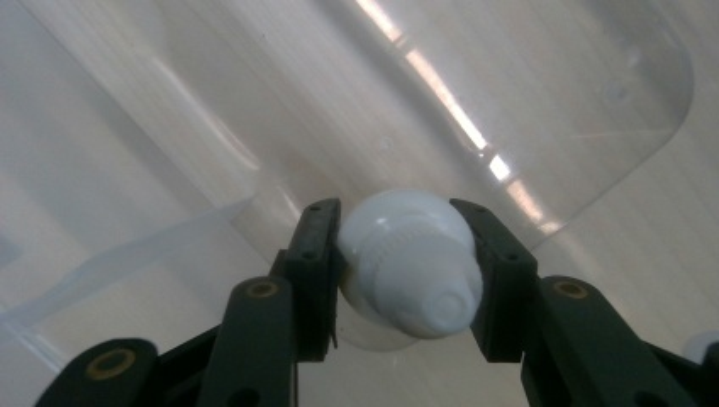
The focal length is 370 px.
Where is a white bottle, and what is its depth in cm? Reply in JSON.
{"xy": [412, 280], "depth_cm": 6.6}
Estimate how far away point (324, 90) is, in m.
0.145
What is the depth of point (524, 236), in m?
0.157
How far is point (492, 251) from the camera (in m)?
0.078
